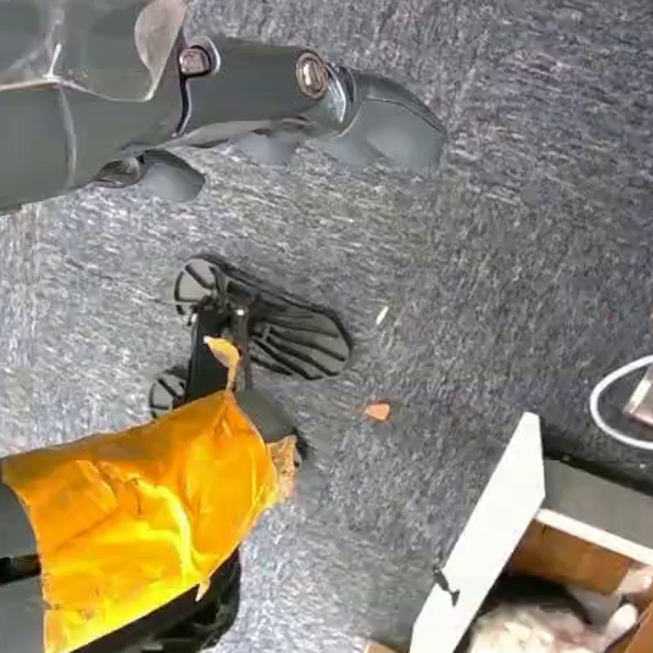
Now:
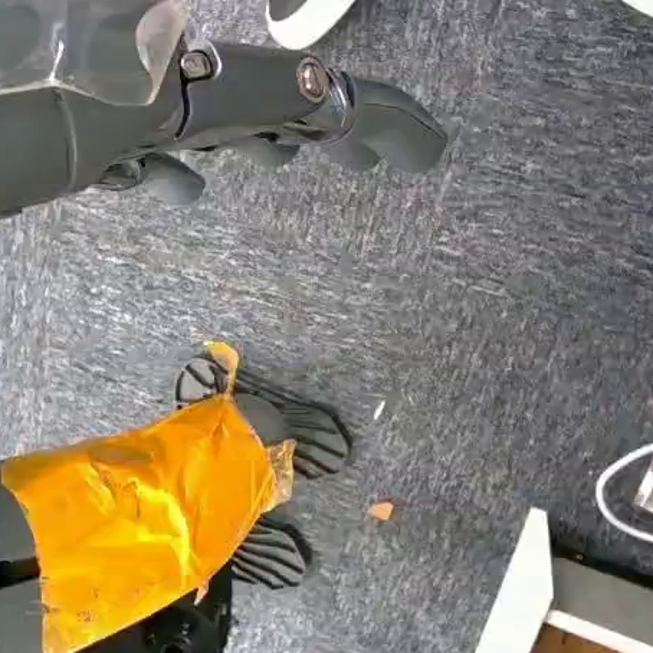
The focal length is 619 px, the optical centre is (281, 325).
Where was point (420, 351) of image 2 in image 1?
[428, 258]
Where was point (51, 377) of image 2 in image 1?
[42, 273]
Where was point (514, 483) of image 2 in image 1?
[510, 389]
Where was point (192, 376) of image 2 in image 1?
[191, 276]
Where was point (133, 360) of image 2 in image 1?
[128, 258]
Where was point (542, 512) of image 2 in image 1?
[536, 417]
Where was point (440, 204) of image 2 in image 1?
[460, 104]
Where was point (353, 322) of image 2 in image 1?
[359, 226]
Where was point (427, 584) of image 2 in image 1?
[418, 479]
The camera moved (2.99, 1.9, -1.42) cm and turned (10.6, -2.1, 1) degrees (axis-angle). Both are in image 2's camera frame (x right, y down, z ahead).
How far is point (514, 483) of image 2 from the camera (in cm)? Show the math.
Match in image 1: (510, 389)
Lens distortion: small
Corrected for the turn = (510, 389) rotated by (-10.6, 2.1, -1) degrees = (547, 506)
Disparity in x = 547 − 514 = 33 px
Pixels from centre = 547 − 281 = 266 px
Depth = (focal length × move right − pixels from centre × move ahead) / disparity = (619 × 2.99 − 266 × (-1.42)) / 33 = (1850.81 − (-377.72)) / 33 = 2228.53 / 33 = 67.5 cm
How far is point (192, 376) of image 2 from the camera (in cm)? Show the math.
Match in image 1: (191, 276)
Lens distortion: small
Corrected for the turn = (191, 276) rotated by (-10.6, 2.1, -1) degrees = (214, 392)
Disparity in x = 214 − 192 = 22 px
Pixels from centre = 214 − 281 = -67 px
Depth = (focal length × move right − pixels from centre × move ahead) / disparity = (619 × 2.99 − (-67) × (-1.42)) / 22 = (1850.81 − 95.14) / 22 = 1755.67 / 22 = 79.8 cm
